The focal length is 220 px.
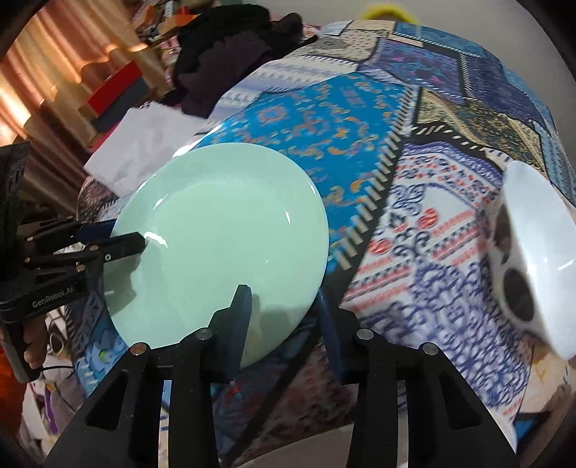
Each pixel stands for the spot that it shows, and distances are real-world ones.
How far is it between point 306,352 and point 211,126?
0.353m

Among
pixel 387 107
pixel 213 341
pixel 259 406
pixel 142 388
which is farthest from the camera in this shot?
pixel 387 107

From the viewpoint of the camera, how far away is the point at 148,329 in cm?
12.9

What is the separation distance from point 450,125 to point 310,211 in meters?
0.175

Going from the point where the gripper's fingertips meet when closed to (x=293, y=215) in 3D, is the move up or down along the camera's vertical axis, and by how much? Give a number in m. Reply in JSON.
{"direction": "up", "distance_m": 0.051}

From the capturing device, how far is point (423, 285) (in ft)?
0.337

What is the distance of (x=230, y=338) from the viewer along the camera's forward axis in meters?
0.077

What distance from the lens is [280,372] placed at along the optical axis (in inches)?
4.09

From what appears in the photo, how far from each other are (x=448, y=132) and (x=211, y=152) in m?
0.211

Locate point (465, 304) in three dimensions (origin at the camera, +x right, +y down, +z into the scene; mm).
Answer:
(101, 36, 87)

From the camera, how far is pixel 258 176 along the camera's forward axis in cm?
14.8

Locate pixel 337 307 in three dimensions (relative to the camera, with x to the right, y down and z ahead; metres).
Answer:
(0.025, 0.031, 0.095)

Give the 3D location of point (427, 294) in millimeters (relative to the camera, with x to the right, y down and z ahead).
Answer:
(79, 30, 99)

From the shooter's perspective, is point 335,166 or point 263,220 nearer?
point 263,220

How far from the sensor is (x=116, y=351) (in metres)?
0.127

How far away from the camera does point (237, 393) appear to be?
103mm

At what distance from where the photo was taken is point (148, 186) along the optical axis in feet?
0.524

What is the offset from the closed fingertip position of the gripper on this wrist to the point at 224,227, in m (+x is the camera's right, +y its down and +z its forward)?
(-0.039, -0.044, 0.017)

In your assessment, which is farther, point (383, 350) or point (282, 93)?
point (282, 93)

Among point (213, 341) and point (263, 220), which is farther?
point (263, 220)

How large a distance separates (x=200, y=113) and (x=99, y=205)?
314mm

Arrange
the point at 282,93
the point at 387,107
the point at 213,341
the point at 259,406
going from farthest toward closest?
1. the point at 282,93
2. the point at 387,107
3. the point at 259,406
4. the point at 213,341

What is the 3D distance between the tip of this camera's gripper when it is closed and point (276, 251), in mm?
30

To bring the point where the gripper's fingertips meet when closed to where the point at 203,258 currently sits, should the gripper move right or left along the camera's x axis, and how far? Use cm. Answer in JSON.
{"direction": "left", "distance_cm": 5.4}

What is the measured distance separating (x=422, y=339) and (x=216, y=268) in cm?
12.8

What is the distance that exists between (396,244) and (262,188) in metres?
0.094

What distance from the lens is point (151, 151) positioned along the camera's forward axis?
17.20 inches
